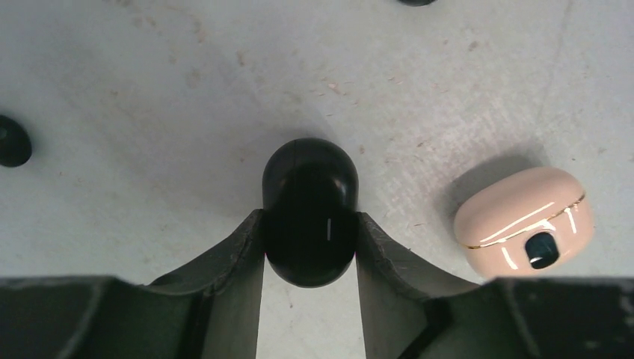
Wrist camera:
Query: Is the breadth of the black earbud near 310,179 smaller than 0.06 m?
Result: yes
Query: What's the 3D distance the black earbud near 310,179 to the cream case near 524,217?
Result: about 0.087 m
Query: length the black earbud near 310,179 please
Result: about 0.064 m
